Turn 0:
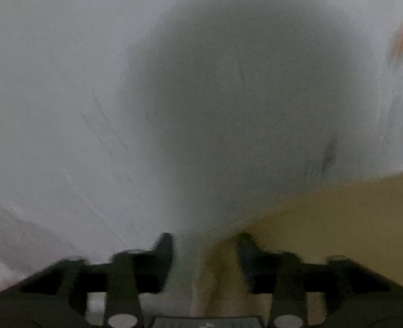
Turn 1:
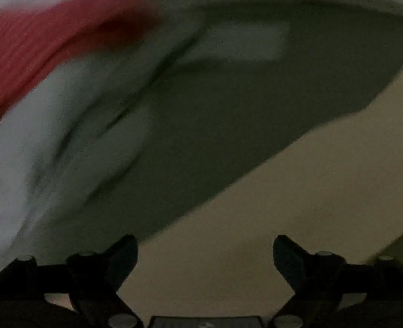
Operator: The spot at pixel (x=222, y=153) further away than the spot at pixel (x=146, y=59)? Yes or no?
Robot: No
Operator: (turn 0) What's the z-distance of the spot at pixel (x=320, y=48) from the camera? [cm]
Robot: 28.6 centimeters
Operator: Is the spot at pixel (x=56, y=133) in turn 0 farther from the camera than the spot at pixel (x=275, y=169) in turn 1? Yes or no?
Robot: Yes
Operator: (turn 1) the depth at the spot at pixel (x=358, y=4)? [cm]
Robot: 30.0 centimeters
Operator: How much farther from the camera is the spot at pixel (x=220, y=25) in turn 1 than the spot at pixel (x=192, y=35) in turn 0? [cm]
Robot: 4.9 centimeters
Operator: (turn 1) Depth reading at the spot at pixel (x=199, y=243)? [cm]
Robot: 18.8 centimeters
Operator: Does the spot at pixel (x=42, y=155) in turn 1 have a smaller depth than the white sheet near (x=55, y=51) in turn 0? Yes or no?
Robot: Yes
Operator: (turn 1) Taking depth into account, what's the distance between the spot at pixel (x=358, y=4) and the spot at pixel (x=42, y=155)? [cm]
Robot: 43.6 centimeters
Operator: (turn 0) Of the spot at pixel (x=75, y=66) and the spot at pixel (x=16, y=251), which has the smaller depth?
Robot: The spot at pixel (x=75, y=66)
